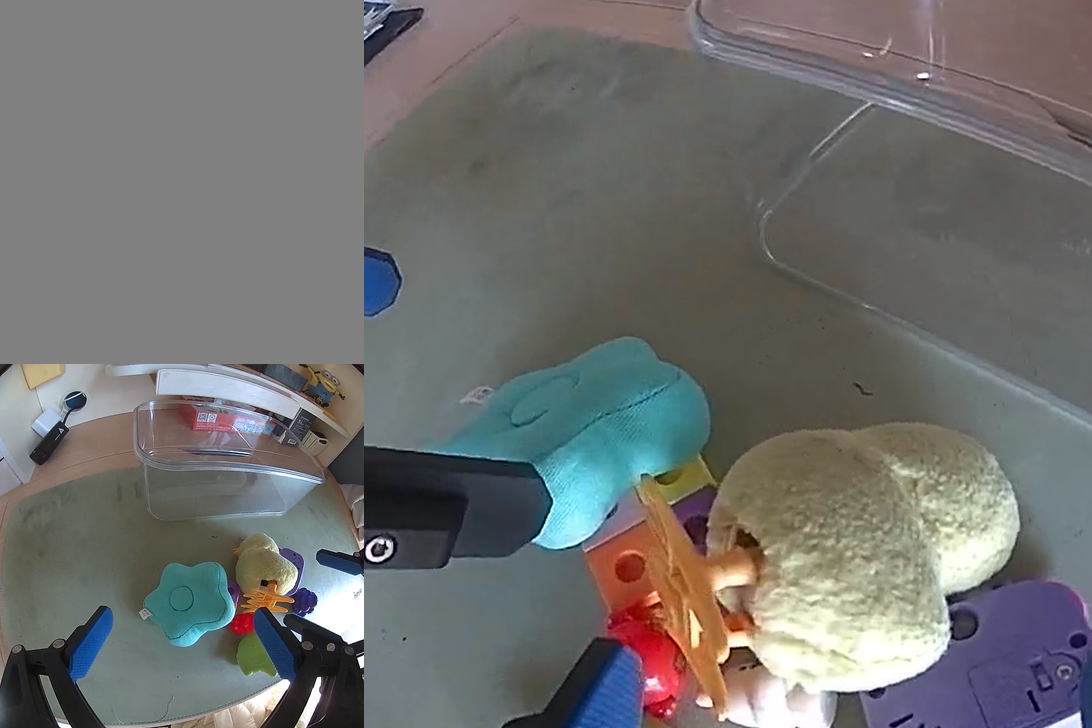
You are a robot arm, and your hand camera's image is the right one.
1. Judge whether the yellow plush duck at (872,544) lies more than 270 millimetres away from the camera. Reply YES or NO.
NO
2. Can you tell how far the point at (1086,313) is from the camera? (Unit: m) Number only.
0.219
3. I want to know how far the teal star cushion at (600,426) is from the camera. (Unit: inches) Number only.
6.5
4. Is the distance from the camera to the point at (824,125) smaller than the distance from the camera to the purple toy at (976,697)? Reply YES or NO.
NO
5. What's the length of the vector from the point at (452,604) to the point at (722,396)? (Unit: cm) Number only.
10.9
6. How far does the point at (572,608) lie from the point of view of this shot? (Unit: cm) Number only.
19.6
